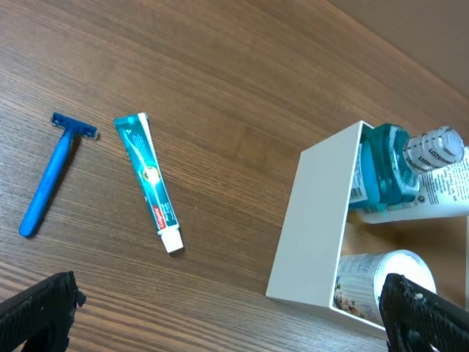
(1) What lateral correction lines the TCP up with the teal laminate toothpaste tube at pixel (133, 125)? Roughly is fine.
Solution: 10 cm to the left
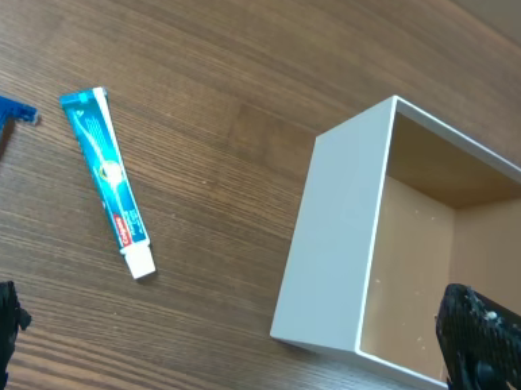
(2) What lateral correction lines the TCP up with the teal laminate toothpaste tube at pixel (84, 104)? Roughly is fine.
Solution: 11 cm to the left
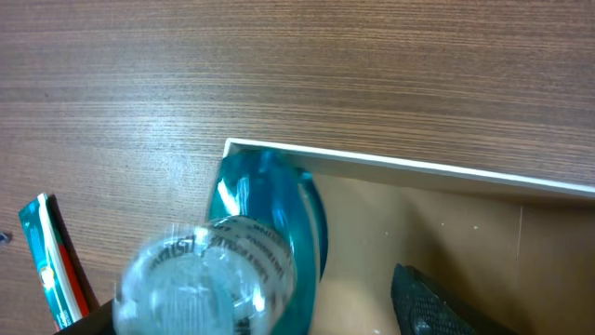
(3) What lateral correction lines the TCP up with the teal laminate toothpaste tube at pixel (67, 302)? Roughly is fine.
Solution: 18 cm to the left
